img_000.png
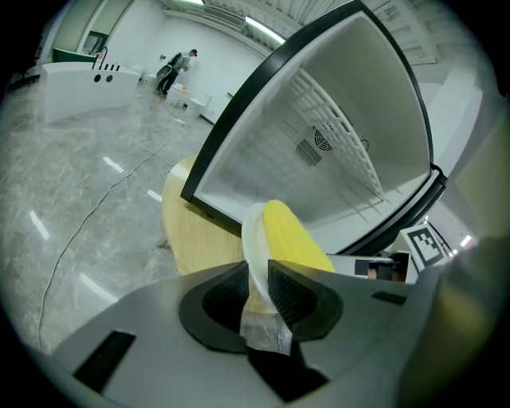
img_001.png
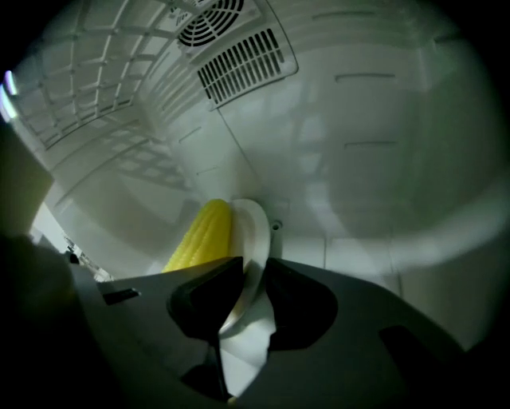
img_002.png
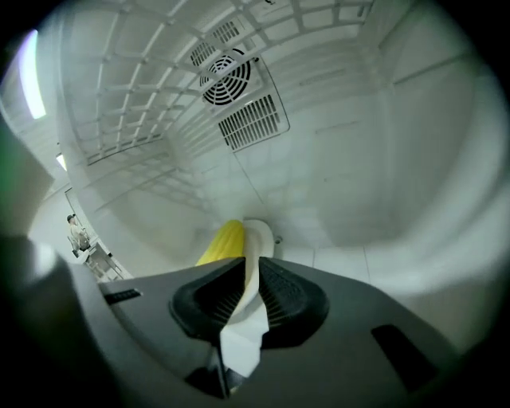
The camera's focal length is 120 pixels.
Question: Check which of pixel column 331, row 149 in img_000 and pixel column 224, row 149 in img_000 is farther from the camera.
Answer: pixel column 331, row 149 in img_000

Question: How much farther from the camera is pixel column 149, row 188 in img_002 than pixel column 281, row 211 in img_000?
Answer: 3.3 centimeters

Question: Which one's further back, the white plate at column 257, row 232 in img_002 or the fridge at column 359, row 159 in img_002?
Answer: the white plate

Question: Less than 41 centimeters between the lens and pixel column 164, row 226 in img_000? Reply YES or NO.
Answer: YES

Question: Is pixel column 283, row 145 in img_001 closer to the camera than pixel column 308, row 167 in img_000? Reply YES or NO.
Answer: YES

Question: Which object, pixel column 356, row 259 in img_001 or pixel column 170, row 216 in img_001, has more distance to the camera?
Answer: pixel column 170, row 216 in img_001

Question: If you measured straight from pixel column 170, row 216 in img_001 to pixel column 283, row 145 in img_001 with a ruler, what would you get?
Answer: about 21.3 centimeters

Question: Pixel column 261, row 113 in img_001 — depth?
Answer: about 10.1 centimeters

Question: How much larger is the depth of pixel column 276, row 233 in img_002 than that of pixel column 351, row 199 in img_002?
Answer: about 6.1 centimeters

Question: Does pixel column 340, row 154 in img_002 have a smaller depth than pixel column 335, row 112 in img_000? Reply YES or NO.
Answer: YES

